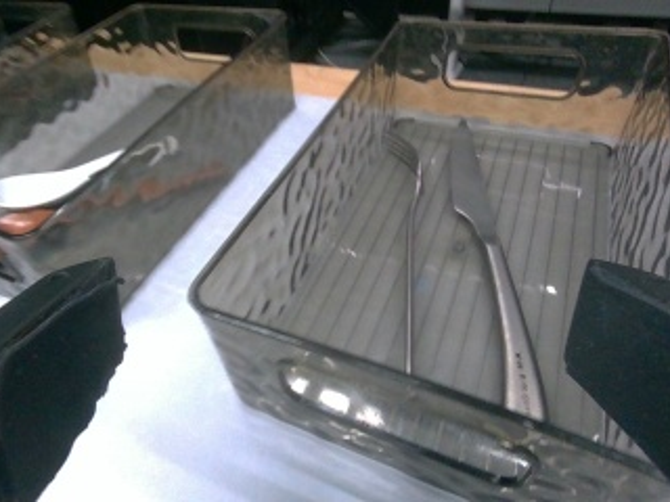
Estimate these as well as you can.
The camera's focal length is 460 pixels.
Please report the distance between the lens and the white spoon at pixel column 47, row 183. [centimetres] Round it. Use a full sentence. Seen from the camera, the white spoon at pixel column 47, row 183 lies at a depth of 31 cm.
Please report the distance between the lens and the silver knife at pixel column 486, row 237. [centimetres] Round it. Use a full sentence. Seen from the camera, the silver knife at pixel column 486, row 237 lies at a depth of 27 cm.
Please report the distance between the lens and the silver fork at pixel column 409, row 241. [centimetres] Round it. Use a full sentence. Seen from the camera, the silver fork at pixel column 409, row 241 lies at a depth of 27 cm.
